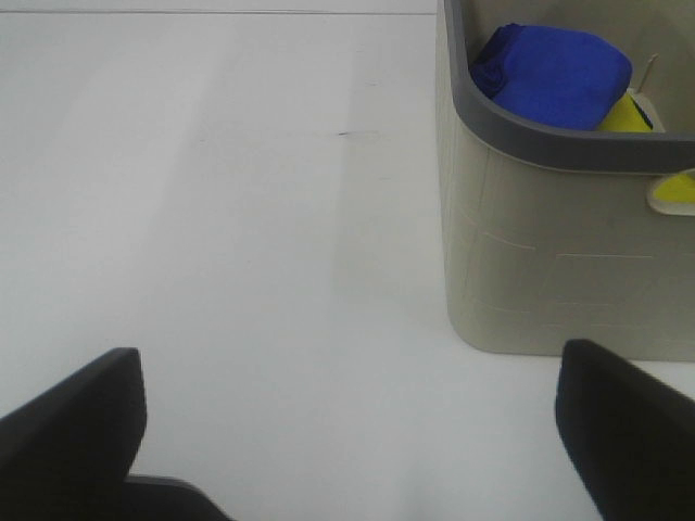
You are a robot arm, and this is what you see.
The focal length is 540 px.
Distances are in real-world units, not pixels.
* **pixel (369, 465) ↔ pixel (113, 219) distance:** 31.7 centimeters
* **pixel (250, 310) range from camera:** 42.7 centimeters
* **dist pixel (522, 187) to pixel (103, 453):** 20.6 centimeters
